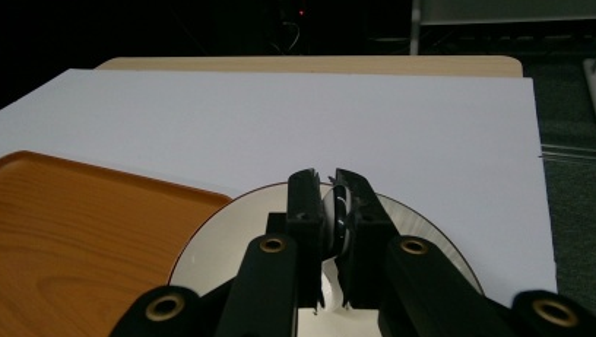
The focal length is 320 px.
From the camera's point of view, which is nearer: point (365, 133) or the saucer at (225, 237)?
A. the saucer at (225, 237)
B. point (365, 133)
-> A. the saucer at (225, 237)
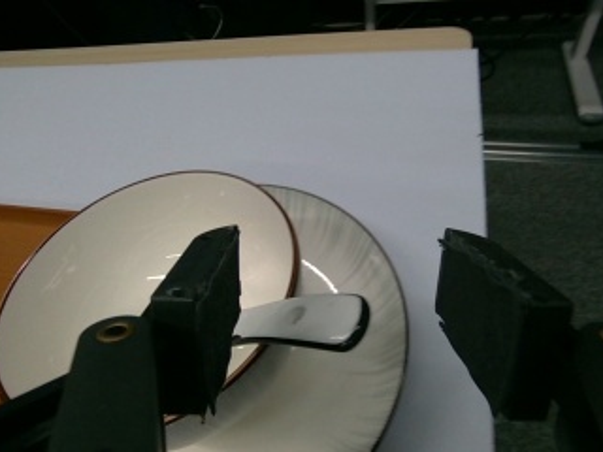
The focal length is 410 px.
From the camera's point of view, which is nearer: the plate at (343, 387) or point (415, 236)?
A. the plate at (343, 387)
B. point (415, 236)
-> A. the plate at (343, 387)
